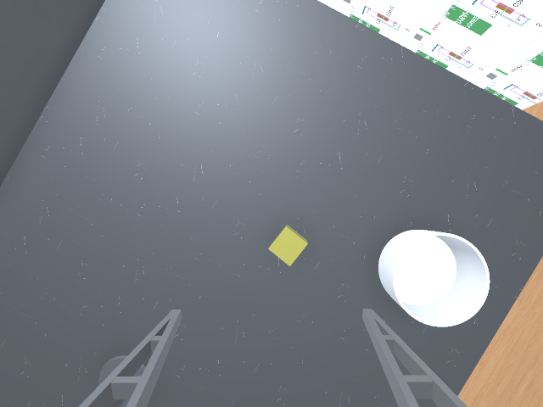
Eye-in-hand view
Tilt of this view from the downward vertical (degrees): 4 deg
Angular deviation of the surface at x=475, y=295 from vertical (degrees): 0 deg
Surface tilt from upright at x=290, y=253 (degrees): 90 deg
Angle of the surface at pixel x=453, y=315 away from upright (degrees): 0 deg
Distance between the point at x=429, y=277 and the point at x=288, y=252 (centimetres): 23.5 cm
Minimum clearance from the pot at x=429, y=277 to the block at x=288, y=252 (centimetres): 12.0 cm
